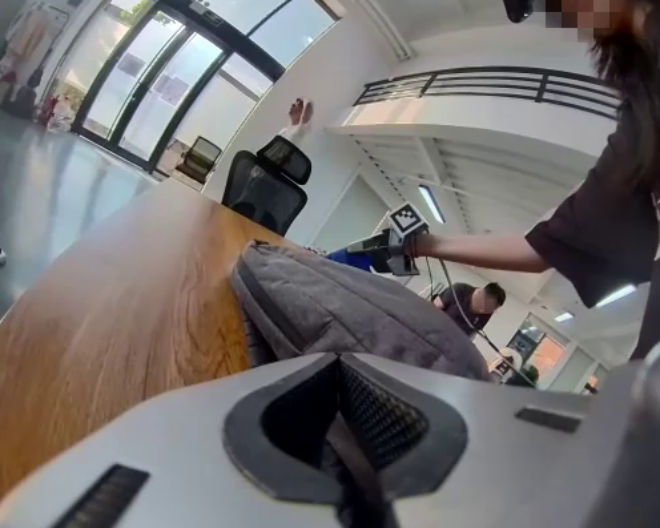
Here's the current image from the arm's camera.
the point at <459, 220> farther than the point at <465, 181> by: 0.97m
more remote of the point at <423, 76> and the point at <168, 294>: the point at <423, 76>
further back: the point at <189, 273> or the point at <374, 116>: the point at <374, 116>
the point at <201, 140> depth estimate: 2.57m
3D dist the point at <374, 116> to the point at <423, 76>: 1.20m
